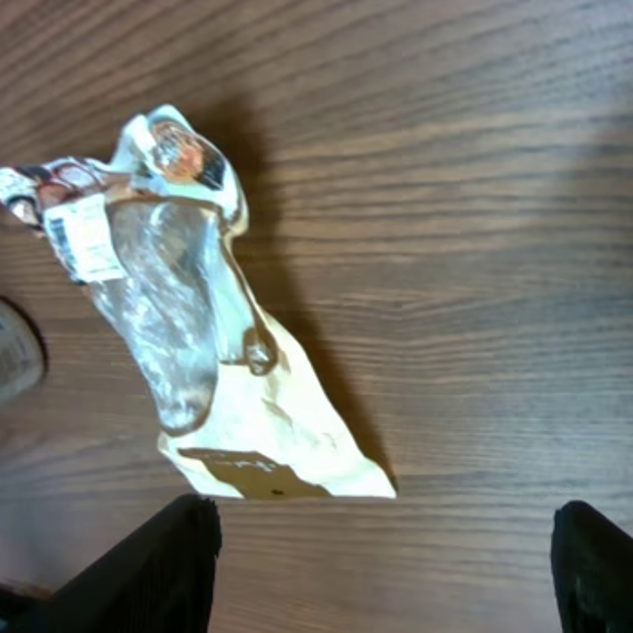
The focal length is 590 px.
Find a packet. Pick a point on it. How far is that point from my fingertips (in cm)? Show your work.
Where the fingertips would meet: at (395, 529), depth ≈ 9.5 cm
Packet: at (140, 215), depth ≈ 26.2 cm
Ahead = object depth − fingertip depth = 26.2 − 9.5 = 16.7 cm
Right of the fingertips ≈ -11.4 cm
Down from the fingertips ≈ -7.8 cm
Distance = √(ahead² + right² + down²) = √(16.7² + (-11.4)² + (-7.8)²) = 21.7 cm
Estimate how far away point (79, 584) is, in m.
0.063
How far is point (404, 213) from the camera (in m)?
0.245
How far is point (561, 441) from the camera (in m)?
0.259
